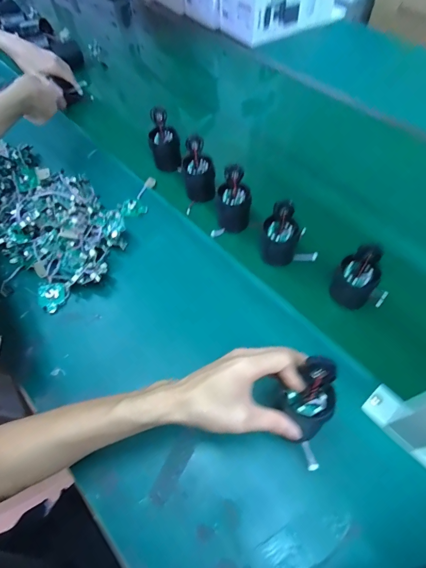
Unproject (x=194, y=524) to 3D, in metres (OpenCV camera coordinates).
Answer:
(-0.020, 0.257, 0.361)

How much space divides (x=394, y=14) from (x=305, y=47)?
2.057ft

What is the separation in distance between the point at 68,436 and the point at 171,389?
0.363 ft

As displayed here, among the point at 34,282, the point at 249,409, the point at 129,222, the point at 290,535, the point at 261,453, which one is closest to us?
the point at 249,409

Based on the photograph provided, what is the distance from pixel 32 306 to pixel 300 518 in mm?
452

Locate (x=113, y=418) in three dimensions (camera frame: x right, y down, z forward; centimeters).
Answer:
(-9.6, 13.0, 32.5)

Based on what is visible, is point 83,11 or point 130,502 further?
point 83,11

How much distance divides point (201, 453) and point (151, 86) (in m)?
1.332

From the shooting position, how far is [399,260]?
2.516 feet

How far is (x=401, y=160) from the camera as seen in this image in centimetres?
73.4

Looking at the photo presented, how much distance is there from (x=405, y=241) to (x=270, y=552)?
0.672m

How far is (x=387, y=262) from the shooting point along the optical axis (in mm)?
779

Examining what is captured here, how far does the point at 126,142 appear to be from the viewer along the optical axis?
1.436 meters

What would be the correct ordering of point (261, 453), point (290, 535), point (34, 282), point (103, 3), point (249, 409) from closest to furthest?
point (249, 409) < point (290, 535) < point (261, 453) < point (34, 282) < point (103, 3)

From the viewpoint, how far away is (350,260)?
466mm

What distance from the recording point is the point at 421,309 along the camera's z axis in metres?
0.734

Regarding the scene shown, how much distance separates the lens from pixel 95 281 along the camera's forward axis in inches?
20.15

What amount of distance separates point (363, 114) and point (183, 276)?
21.50 inches

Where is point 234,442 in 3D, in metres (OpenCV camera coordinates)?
(0.026, 0.190, 0.405)

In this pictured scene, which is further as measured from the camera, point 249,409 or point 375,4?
point 375,4

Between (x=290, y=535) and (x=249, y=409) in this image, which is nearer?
(x=249, y=409)

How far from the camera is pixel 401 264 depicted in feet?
2.506

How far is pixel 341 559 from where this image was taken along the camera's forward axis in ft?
1.095
